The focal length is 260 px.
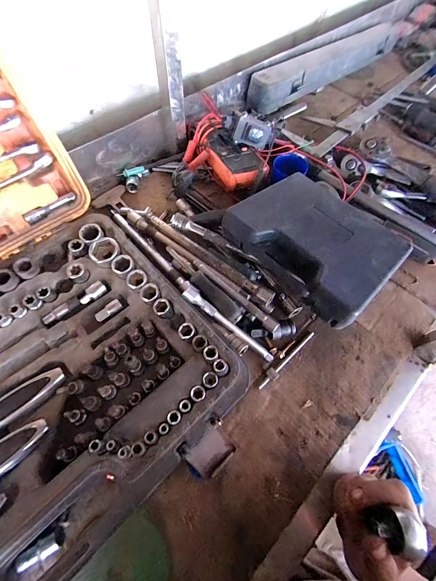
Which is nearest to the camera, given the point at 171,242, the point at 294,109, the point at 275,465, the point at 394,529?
the point at 394,529

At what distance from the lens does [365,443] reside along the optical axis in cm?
33.1

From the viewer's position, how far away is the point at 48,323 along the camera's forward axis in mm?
352

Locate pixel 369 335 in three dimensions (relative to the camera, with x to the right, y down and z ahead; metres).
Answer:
(0.224, 0.066, 0.387)

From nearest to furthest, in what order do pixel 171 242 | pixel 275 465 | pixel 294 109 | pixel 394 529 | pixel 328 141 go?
pixel 394 529
pixel 275 465
pixel 171 242
pixel 328 141
pixel 294 109

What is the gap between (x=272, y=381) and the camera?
356 millimetres

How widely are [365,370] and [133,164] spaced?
1.764 ft

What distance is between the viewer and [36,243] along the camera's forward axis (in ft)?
1.276

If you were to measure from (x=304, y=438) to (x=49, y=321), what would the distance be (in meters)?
0.365

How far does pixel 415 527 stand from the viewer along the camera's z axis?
0.217 m

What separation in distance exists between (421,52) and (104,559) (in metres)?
1.311

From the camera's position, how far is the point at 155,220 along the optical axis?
433 mm

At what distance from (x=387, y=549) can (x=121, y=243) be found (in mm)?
439

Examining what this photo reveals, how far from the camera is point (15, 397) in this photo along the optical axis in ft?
0.986

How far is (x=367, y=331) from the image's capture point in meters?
0.389

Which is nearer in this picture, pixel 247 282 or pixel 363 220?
pixel 247 282

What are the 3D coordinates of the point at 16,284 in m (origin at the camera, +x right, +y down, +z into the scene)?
(-0.282, -0.008, 0.366)

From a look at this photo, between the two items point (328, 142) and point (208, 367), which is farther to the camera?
point (328, 142)

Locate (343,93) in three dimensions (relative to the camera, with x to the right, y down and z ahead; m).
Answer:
(0.347, -0.547, 0.726)

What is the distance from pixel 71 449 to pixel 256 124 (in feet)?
1.907

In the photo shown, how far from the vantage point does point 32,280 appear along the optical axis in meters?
0.371

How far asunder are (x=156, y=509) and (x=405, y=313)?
42.8 cm

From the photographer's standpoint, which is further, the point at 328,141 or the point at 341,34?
the point at 341,34
